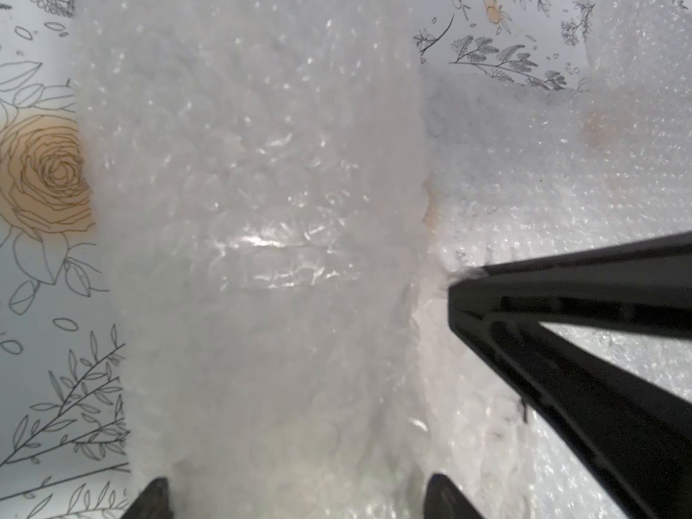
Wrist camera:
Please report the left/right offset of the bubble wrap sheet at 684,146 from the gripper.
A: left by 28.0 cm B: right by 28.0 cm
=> B
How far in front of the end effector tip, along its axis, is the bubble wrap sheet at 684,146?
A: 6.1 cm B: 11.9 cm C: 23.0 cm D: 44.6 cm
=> C
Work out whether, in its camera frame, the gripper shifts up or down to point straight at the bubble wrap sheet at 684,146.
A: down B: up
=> B
